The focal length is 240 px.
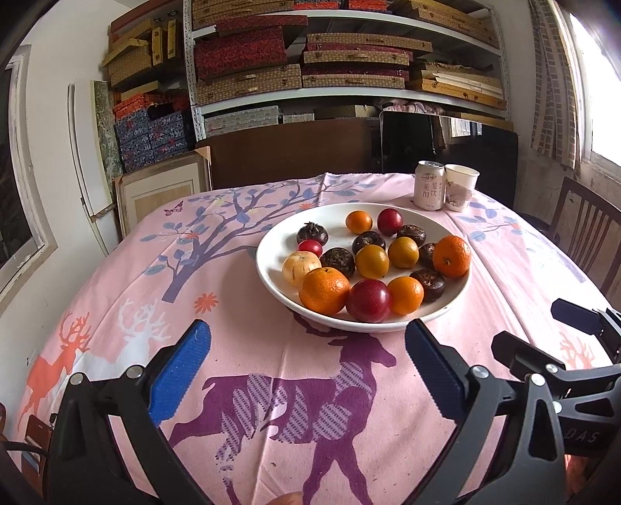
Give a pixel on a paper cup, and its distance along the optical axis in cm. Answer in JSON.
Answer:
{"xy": [461, 187], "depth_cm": 37.2}

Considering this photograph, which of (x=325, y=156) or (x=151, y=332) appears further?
(x=325, y=156)

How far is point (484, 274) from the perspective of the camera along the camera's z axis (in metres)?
0.25

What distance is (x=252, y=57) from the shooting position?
30.56 inches

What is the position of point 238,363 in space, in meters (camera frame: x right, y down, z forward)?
(-0.061, 0.096, 0.191)

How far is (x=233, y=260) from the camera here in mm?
323

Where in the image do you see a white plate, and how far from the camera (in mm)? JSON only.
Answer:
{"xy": [272, 249], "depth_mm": 299}

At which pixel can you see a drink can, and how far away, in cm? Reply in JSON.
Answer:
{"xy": [429, 185], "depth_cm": 39.3}

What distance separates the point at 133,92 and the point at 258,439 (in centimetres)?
170.9

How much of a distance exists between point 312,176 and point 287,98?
42.1 centimetres

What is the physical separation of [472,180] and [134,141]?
5.309 feet

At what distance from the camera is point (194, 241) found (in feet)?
1.28

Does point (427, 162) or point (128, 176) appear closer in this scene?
point (427, 162)

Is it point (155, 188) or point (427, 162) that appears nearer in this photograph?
point (427, 162)

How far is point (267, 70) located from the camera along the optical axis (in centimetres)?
87.6

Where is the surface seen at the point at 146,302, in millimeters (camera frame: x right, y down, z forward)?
(-213, 61, 260)

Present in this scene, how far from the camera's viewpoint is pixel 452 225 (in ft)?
1.18

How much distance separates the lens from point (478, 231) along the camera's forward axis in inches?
13.00

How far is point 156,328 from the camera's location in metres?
0.22

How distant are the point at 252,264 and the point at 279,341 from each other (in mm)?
133
